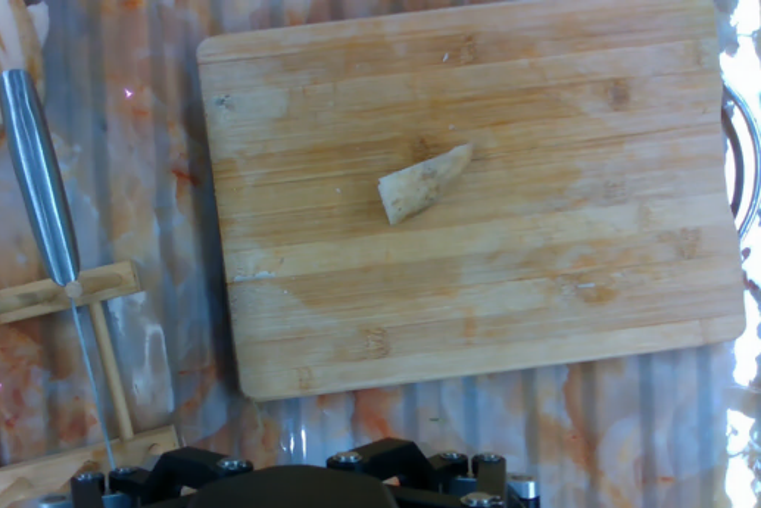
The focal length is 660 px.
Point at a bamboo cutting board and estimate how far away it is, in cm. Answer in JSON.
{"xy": [526, 308], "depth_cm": 43.5}
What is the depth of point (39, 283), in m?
0.432
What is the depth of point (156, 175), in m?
0.445
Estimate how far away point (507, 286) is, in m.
0.434
